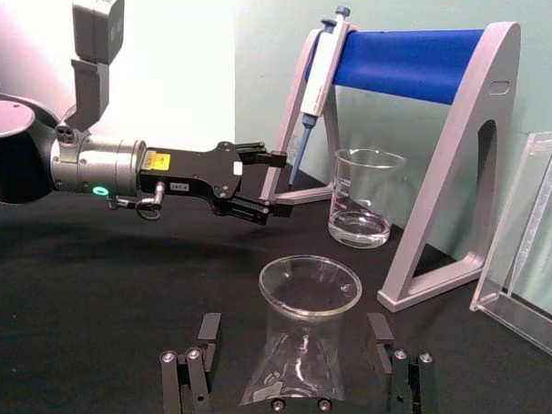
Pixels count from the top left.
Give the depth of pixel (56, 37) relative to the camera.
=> Around 82.9 centimeters.
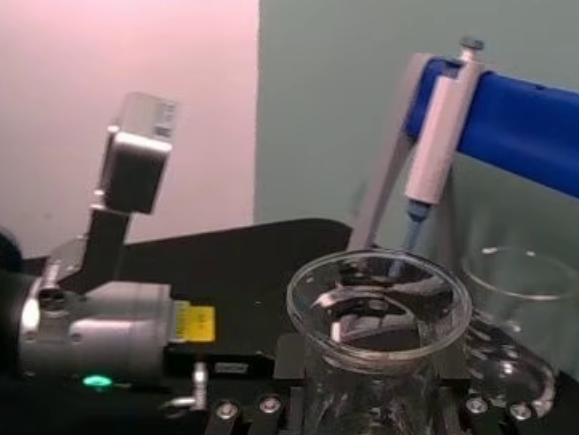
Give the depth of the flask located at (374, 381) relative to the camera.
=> Around 14.2 centimeters.
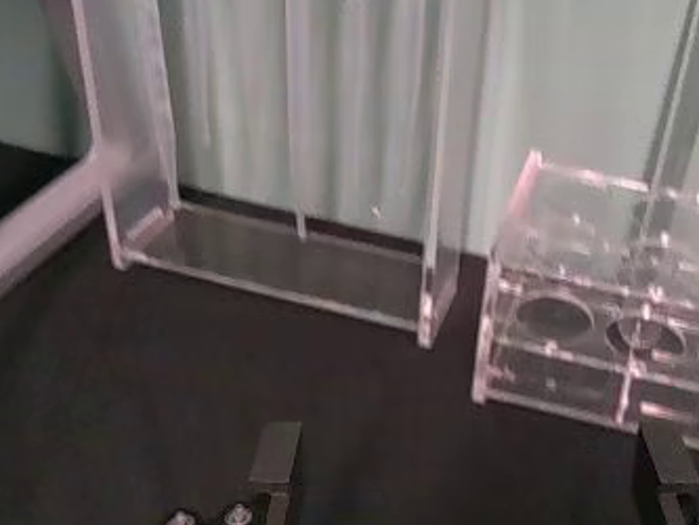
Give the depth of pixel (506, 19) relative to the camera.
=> Around 33.3 centimeters.
